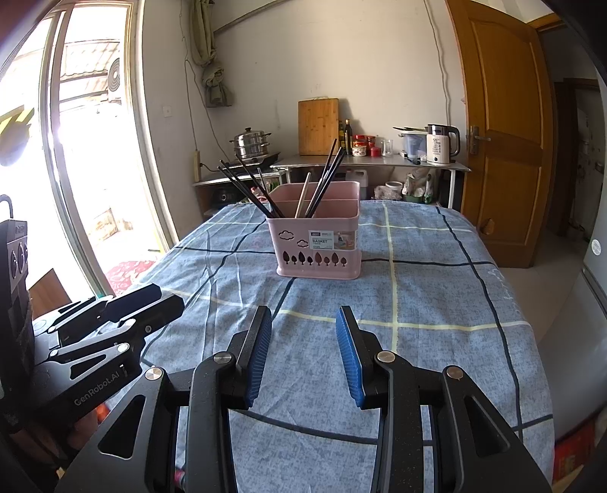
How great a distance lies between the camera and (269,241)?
520mm

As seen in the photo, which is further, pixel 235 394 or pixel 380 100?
pixel 380 100

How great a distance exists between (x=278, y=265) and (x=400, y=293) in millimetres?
215

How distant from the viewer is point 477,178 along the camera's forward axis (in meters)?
1.091

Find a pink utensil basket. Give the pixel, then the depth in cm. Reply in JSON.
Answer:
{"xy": [317, 242], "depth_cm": 36.5}

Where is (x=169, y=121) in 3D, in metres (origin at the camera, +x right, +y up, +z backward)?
(-0.901, 0.908, -1.214)

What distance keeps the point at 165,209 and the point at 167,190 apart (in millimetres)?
134

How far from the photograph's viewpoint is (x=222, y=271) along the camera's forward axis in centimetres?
44.1

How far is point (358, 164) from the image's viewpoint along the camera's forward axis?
1206mm

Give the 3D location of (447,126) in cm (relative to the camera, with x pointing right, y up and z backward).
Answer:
(79.7, 69.8, -95.0)

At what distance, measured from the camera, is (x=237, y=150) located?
4.922ft

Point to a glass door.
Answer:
(76, 151)

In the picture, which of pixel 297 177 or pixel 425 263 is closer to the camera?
pixel 425 263

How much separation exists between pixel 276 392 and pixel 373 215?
495 mm

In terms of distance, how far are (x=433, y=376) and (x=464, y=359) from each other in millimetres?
218

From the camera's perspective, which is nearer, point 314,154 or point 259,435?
point 259,435

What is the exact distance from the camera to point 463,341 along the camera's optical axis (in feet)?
0.754

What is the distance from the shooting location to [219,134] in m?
1.704

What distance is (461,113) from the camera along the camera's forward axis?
1.167 metres
